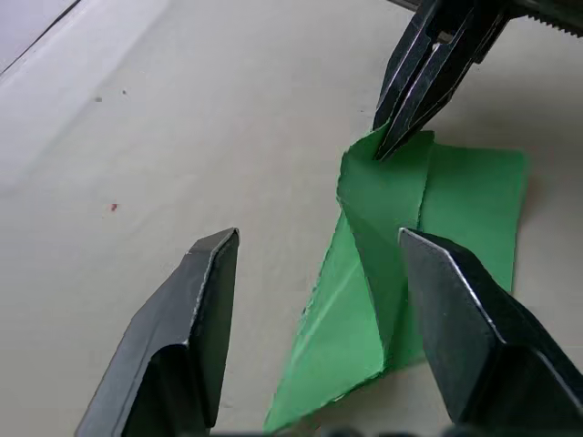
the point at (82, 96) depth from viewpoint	194 millimetres.
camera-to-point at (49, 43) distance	214 millimetres.
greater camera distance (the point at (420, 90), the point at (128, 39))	The point at (128, 39).
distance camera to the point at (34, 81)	198 millimetres.
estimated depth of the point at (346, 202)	150 millimetres.
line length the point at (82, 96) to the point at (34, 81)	31 millimetres.
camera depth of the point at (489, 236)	153 millimetres.
